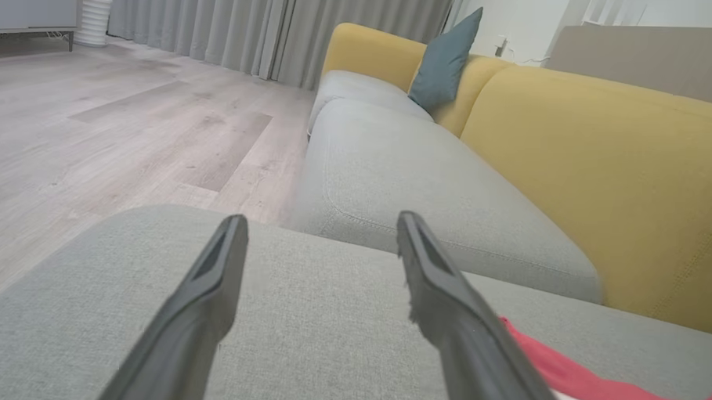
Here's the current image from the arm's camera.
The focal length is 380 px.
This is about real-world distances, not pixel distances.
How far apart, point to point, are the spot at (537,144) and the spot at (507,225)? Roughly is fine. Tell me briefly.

Somewhere around 499 mm.

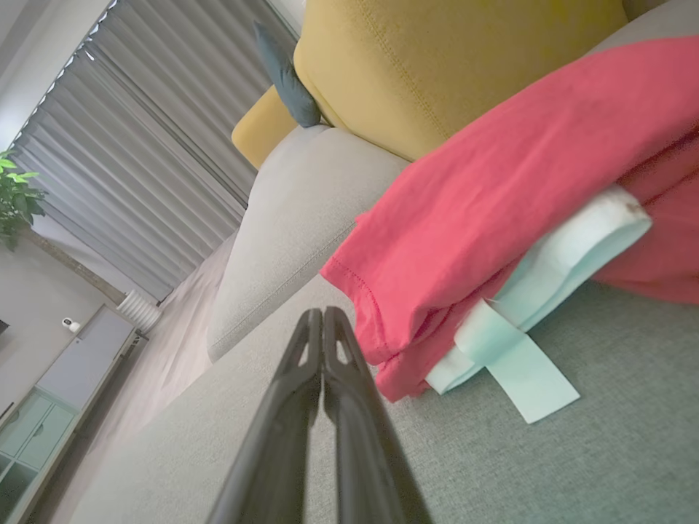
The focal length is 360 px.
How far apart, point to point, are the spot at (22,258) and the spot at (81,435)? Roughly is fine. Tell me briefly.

Somewhere around 1646 mm.

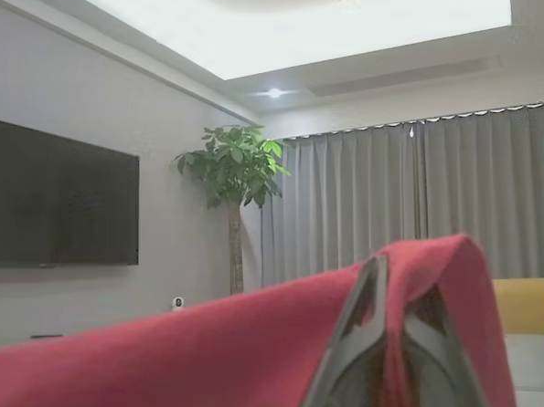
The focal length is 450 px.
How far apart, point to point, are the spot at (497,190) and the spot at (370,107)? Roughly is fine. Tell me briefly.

Somewhere around 1394 mm.

